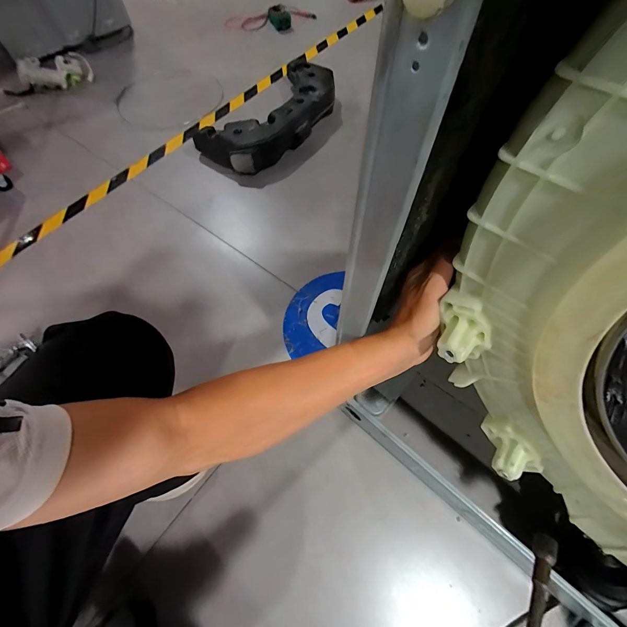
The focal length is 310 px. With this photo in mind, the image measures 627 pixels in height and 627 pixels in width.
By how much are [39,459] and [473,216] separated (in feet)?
1.01

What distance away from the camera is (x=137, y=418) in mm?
231

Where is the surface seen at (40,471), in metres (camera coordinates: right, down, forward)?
(-0.162, 0.093, 0.182)

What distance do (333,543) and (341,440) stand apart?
0.16 metres

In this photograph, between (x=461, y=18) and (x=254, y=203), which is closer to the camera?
(x=461, y=18)

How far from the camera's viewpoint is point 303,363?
0.29 meters

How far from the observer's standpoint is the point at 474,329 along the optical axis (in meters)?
0.24

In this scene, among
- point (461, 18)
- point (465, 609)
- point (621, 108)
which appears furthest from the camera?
point (465, 609)

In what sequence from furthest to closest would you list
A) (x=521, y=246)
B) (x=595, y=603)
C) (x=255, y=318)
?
(x=255, y=318) > (x=595, y=603) > (x=521, y=246)

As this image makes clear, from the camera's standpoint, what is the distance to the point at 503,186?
0.18m

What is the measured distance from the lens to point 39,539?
11.17 inches

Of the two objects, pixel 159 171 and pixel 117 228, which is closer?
pixel 117 228

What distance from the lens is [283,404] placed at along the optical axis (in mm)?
277

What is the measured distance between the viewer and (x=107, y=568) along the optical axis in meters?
0.48

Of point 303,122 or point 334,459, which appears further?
point 303,122

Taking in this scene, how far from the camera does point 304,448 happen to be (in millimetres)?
576

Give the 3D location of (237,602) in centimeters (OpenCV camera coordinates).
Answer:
(-11.7, 44.9, 47.8)

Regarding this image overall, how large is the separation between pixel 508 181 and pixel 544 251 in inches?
1.93

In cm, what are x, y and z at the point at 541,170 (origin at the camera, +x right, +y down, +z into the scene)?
(12.2, -7.7, 16.5)

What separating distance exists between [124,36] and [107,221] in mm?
957

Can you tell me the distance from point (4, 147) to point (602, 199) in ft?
4.78

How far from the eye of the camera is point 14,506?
17.9 centimetres

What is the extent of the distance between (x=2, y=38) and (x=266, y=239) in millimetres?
1168
